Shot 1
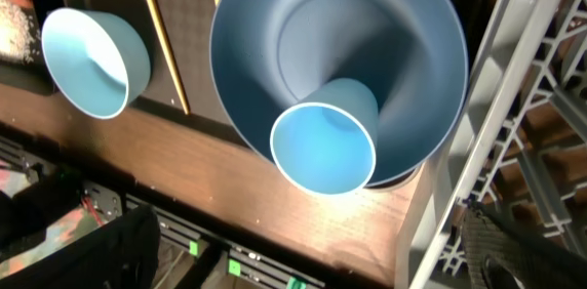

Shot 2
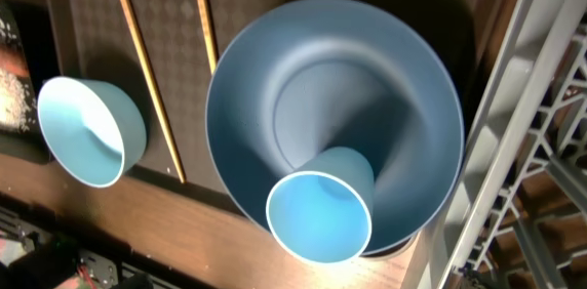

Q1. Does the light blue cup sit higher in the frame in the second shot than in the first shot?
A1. no

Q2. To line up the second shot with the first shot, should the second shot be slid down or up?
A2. up

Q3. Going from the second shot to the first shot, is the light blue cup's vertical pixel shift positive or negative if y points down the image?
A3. negative

